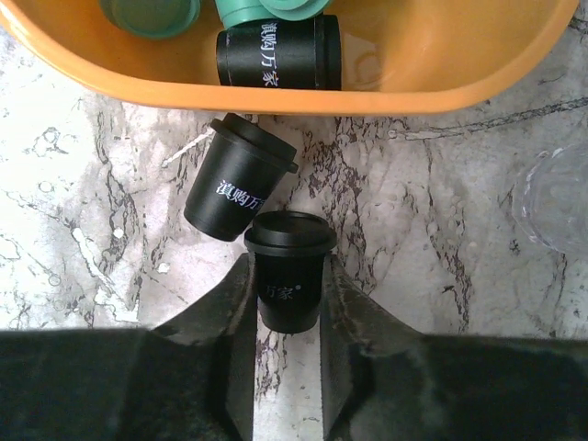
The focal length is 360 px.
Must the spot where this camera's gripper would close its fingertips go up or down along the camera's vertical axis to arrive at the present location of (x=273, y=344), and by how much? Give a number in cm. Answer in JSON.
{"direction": "down", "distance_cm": 3.8}

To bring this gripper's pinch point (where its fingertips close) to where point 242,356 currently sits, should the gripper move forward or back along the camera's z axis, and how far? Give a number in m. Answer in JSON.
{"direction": "back", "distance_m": 0.057}

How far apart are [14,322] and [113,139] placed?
0.09m

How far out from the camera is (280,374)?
169mm

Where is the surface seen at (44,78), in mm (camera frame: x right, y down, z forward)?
(-101, -58, 144)

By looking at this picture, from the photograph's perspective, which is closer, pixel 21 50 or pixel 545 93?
pixel 21 50

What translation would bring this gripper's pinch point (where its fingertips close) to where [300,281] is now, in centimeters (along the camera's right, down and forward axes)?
(0.7, 0.3, -1.7)

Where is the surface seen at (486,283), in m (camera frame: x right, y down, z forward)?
(0.094, 0.030, 0.177)

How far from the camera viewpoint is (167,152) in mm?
152

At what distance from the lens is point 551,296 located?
0.597 ft

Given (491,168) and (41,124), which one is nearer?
(41,124)

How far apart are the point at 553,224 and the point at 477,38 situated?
100mm

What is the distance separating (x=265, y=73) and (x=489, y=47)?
2.91 inches

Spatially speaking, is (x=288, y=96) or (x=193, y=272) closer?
(x=288, y=96)

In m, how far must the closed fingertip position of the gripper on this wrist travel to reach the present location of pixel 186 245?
0.04

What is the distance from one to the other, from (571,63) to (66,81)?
0.23m

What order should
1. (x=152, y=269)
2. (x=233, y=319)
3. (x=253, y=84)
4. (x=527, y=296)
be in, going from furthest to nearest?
1. (x=527, y=296)
2. (x=152, y=269)
3. (x=253, y=84)
4. (x=233, y=319)

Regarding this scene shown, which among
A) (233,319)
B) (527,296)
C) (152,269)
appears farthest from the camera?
(527,296)

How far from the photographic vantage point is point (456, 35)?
0.14 meters

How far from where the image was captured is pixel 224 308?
90 millimetres

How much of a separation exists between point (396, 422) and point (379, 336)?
29mm

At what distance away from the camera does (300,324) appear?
5.53 inches

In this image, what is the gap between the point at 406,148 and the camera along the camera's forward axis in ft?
0.54

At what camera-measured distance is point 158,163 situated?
0.500 feet

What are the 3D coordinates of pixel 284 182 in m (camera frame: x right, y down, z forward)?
(-0.005, -0.018, 0.160)

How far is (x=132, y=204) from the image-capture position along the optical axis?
0.501 feet

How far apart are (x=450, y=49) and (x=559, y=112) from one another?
0.07 m
